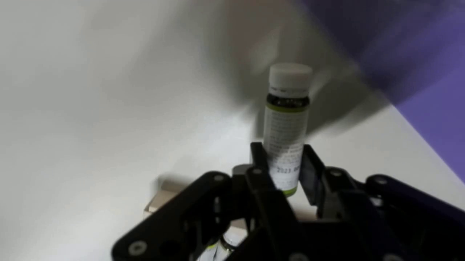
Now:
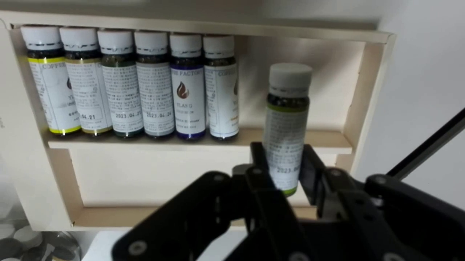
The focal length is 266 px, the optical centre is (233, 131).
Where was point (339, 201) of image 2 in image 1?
on the gripper
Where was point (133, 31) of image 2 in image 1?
hidden
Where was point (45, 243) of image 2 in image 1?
out of view
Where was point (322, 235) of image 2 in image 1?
on the gripper
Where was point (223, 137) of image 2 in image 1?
out of view
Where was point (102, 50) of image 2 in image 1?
hidden
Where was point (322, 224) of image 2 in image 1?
on the gripper
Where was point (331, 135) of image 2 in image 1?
out of view
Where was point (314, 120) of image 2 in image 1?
out of view
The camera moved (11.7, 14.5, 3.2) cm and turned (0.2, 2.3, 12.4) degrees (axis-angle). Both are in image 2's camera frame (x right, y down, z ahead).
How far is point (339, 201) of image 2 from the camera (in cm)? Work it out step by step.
Match in image 1: it moves with the camera, so can't triangulate
Estimated depth ≈ 10.1 cm
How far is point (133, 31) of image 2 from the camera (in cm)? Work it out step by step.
Match in image 1: hidden, so can't triangulate
Estimated depth ≈ 18.1 cm
